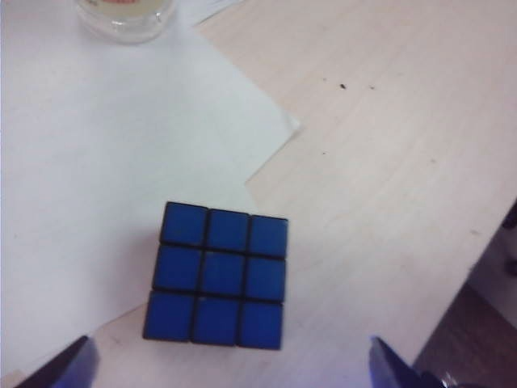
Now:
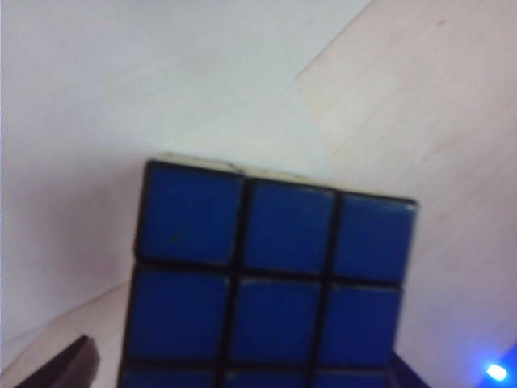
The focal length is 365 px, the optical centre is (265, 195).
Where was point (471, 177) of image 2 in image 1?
[357, 236]
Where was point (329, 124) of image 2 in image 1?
[265, 207]
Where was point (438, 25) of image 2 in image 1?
[321, 155]
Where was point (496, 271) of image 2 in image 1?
[388, 298]
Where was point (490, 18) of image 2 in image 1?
[351, 150]
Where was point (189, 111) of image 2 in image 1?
[186, 202]
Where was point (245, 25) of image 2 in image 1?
[216, 160]
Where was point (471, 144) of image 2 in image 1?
[353, 217]
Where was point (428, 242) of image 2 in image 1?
[336, 277]
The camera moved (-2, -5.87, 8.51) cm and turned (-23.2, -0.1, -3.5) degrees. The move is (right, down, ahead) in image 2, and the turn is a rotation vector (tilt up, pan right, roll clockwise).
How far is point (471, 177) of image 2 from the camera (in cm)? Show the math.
Same point in image 1: (357, 236)
Lens distortion: small
Without the rotation = (357, 236) rotated by (23.2, 0.1, 3.5) degrees = (363, 91)
Disparity in x = 363 - 471 = -108 px
Pixels from centre = 363 - 265 = 98 px
Depth = (focal length * move right - pixels from centre * move ahead) / disparity = (365 * (-2) - 98 * 8.51) / (-108) = (-730 - 833.98) / (-108) = -1563.98 / (-108) = 14.5 cm
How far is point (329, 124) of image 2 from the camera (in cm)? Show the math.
Same point in image 1: (265, 207)
Lens distortion: small
Without the rotation = (265, 207) rotated by (23.2, 0.1, 3.5) degrees = (270, 53)
Disparity in y = 53 - 124 = -71 px
Pixels from centre = 53 - 195 = -142 px
Depth = (focal length * move down - pixels from centre * move ahead) / disparity = (365 * (-5.87) - (-142) * 8.51) / (-71) = (-2142.55 - (-1208.42)) / (-71) = -934.13 / (-71) = 13.2 cm
